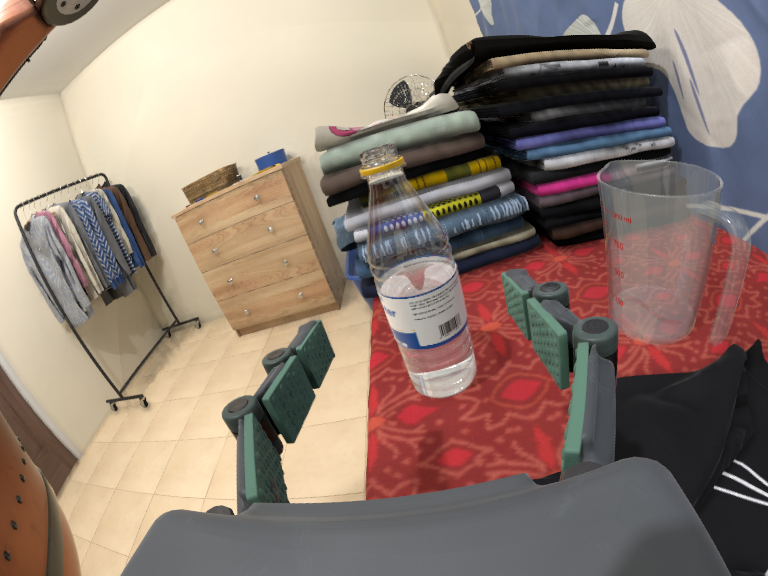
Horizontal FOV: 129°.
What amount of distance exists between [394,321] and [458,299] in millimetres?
52

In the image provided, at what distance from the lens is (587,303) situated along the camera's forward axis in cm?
33.0

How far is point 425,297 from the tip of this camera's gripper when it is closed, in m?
0.072

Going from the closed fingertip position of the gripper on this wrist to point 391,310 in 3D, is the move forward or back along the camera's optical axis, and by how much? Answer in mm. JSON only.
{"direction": "forward", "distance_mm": 86}

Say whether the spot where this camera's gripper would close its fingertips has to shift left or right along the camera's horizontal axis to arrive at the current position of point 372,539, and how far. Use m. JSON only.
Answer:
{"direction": "left", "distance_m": 0.017}

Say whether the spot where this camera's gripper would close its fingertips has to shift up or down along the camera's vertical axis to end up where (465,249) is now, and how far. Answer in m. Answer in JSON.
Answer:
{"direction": "up", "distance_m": 0.074}

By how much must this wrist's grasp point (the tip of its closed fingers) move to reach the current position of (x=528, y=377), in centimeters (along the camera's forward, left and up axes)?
(10.8, -11.3, -5.9)

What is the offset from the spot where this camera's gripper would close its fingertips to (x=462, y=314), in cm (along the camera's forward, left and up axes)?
(9.3, -4.6, 0.0)

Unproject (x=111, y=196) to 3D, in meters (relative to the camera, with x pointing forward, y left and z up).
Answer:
(1.782, 1.900, 0.638)

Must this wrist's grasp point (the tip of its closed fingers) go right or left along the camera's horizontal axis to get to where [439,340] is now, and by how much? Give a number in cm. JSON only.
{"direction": "right", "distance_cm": 2.7}

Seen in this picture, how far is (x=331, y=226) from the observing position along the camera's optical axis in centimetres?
230.1

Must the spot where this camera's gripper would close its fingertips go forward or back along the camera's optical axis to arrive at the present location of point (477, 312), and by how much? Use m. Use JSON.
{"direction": "forward", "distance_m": 0.218}

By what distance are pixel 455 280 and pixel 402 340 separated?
0.064 meters

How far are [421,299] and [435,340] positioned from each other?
0.038m

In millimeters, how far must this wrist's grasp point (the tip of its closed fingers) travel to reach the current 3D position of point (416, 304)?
73

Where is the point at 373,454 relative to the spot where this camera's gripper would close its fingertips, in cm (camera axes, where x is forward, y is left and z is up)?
(9.1, 2.4, -11.8)

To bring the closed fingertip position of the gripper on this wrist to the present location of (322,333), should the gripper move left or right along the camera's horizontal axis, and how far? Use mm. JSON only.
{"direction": "left", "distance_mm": 49}

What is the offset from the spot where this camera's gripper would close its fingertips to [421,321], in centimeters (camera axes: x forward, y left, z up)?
(7.8, -1.2, -0.4)

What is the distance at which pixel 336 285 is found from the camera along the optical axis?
86.02 inches

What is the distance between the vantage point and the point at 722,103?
276 millimetres
